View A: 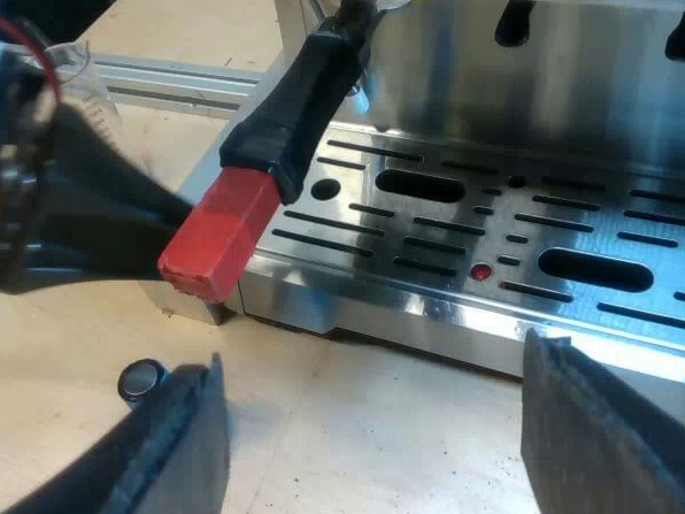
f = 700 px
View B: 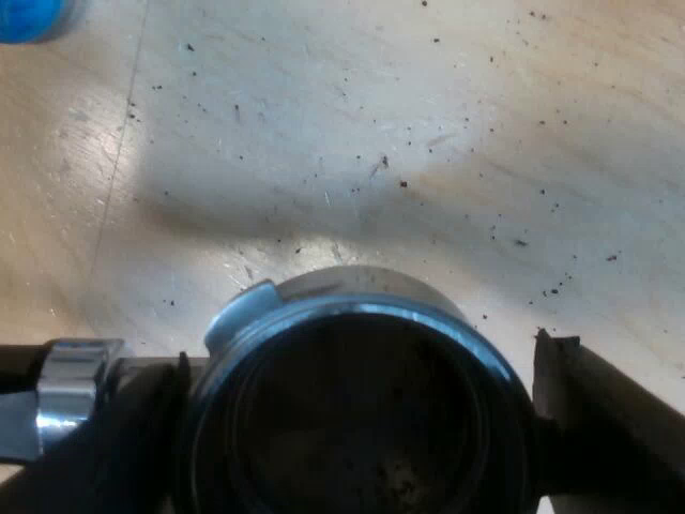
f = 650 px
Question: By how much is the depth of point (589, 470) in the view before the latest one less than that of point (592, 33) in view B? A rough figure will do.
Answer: 10 centimeters.

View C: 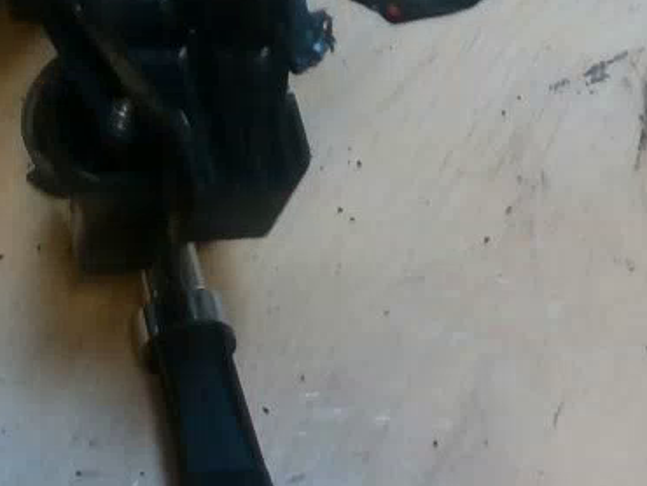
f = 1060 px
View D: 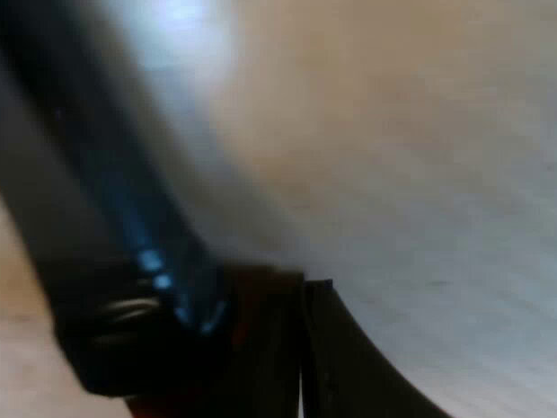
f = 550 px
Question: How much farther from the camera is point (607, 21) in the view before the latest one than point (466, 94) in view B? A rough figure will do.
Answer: 17 centimeters.

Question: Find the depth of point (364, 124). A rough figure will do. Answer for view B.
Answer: 22 centimeters.

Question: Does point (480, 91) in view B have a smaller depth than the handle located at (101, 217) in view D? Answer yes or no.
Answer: No.

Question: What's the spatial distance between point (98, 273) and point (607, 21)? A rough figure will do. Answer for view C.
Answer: 20 centimeters.

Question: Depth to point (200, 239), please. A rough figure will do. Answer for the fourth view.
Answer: 11 centimeters.

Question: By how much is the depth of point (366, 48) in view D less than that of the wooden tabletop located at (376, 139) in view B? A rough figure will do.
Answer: 12 centimeters.

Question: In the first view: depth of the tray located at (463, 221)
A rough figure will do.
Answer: 39 centimeters.

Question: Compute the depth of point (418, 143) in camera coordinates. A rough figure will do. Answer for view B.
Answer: 22 centimeters.

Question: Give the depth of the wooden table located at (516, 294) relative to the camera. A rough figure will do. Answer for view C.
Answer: 32 centimeters.

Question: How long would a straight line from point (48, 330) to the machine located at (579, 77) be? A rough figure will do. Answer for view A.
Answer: 37 centimeters.

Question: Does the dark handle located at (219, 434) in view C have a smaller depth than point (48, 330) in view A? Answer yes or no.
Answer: Yes.

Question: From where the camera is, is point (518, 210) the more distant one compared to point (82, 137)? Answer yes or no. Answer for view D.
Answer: Yes.

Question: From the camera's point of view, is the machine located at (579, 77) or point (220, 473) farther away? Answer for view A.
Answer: The machine located at (579, 77).

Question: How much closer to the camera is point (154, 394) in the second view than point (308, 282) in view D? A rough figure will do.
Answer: 2 centimeters.

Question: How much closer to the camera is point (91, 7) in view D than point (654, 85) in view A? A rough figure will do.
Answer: 26 centimeters.

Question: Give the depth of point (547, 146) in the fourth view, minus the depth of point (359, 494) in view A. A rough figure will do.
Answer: -26 centimeters.

